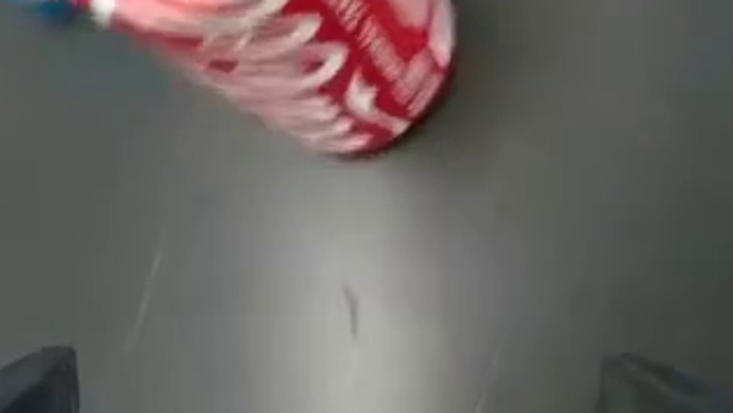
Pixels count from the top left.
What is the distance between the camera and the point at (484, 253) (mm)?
220 mm
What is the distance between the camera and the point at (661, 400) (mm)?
95 mm
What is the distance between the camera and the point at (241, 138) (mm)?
248 mm
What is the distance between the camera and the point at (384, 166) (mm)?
233 mm
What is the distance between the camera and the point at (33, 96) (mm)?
276 mm
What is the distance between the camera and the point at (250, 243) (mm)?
240 mm
